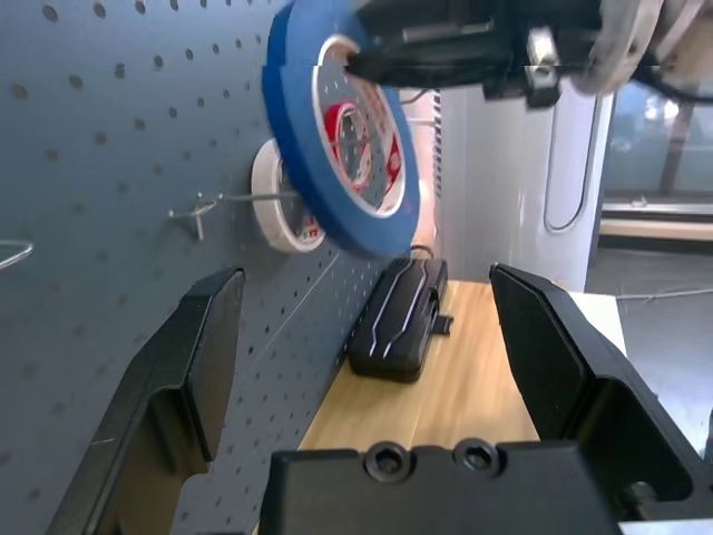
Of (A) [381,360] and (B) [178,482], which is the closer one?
(B) [178,482]

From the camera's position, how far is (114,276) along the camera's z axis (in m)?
0.210

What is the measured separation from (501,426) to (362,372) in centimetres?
15.3

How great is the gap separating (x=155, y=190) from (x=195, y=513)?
213mm

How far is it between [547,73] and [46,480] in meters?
0.288

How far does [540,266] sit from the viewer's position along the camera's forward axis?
0.963m

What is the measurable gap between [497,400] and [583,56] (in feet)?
1.118

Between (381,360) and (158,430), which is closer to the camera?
(158,430)

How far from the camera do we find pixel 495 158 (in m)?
0.850

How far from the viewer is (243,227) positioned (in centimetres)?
29.9

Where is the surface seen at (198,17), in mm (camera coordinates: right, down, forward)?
(-87, -140, 242)

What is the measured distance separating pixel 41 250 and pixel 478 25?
0.218 meters

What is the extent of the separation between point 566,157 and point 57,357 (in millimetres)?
883

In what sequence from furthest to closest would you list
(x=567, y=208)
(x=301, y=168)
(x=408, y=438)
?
(x=567, y=208) → (x=408, y=438) → (x=301, y=168)

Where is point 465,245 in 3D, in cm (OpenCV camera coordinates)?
(23.6, -5.4, 94.8)

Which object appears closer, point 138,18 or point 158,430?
point 158,430

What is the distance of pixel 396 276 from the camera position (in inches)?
23.29

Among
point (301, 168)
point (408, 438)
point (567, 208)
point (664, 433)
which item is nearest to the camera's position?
point (664, 433)

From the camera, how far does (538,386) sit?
0.101 meters

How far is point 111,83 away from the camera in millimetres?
199

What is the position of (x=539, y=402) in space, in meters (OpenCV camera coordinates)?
(0.042, 0.030, 0.101)

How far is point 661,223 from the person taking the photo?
268.6cm

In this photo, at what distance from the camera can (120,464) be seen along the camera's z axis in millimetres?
65
